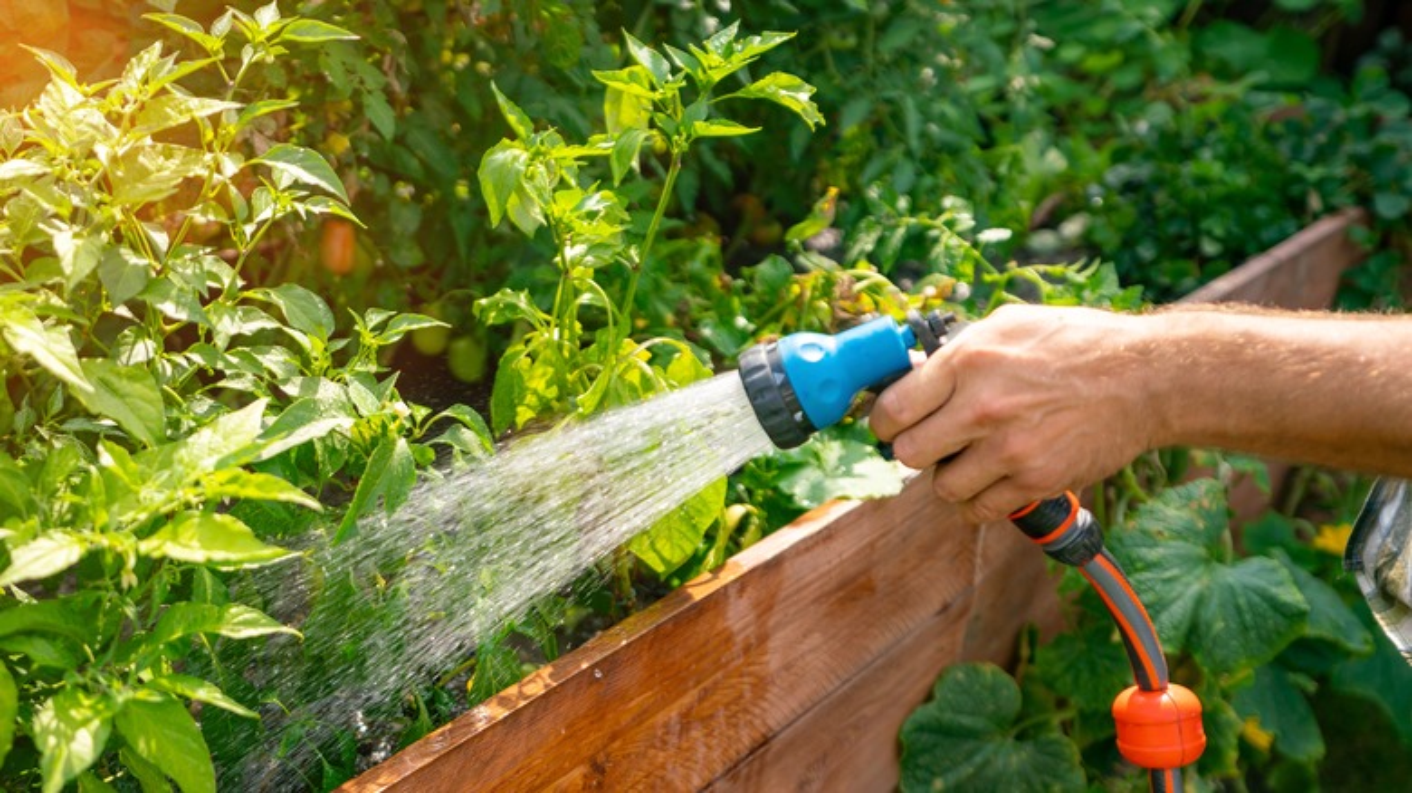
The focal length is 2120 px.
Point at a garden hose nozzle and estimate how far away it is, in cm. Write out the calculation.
Pixel: (830, 372)
Endpoints: (752, 406), (953, 317)
Size in the image = √((953 - 752)² + (406 - 317)²) = 220 px
Physical size ≈ 10.5 cm
Depth = focal length × physical size / size in the image = 2120 × 10.5 / 220 = 101.2 cm
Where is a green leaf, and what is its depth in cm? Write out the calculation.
Pixel: (1208, 583)
Endpoints: (1141, 507), (1273, 656)
Size in the image = √((1273 - 1141)² + (656 - 507)²) = 199 px
Physical size ≈ 12.6 cm
Depth = focal length × physical size / size in the image = 2120 × 12.6 / 199 = 134.2 cm
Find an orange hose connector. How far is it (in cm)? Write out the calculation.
Pixel: (1159, 726)
Endpoints: (1114, 714), (1204, 739)
Size in the image = √((1204 - 1114)² + (739 - 714)²) = 93 px
Physical size ≈ 5.2 cm
Depth = focal length × physical size / size in the image = 2120 × 5.2 / 93 = 118.5 cm
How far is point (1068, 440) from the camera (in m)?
1.05
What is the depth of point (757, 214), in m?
1.62
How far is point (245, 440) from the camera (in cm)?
86.6
